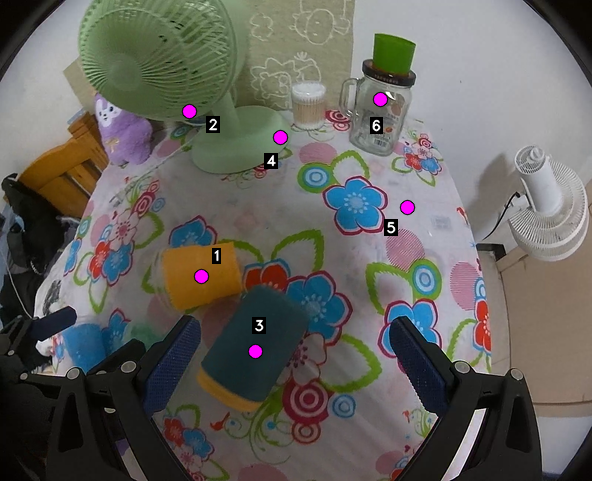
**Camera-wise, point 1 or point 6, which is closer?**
Point 1.

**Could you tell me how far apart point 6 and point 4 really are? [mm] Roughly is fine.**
168 mm.

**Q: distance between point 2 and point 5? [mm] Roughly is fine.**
298 mm.

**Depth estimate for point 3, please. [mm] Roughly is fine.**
172 mm.

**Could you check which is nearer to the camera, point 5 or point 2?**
Point 2.

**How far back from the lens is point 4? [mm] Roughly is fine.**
331 mm.

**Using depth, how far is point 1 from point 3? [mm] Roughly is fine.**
84 mm.

